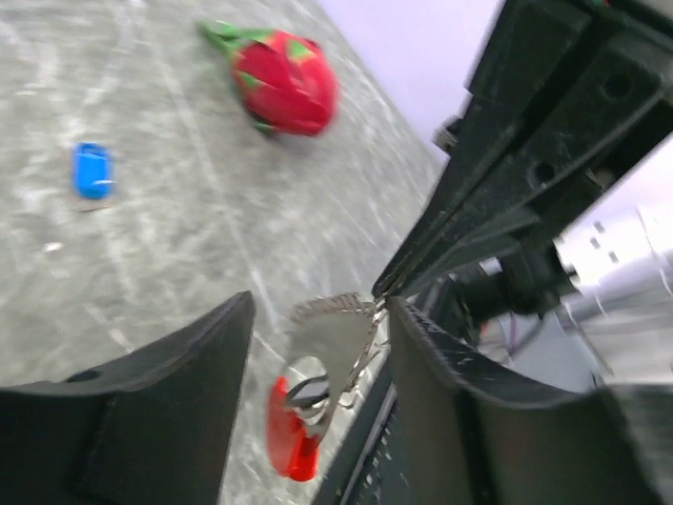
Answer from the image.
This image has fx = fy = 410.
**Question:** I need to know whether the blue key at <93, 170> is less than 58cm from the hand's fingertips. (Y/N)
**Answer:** Y.

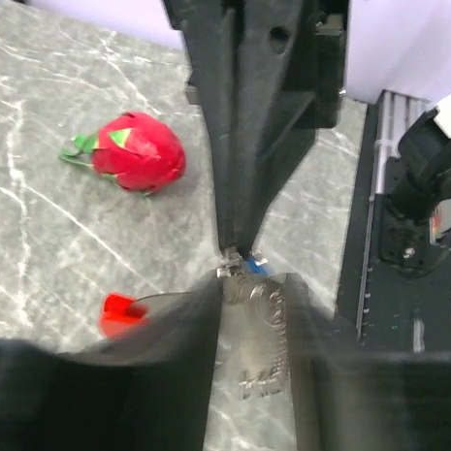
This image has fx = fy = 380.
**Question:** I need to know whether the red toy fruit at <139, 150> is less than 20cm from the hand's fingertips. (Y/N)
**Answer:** N.

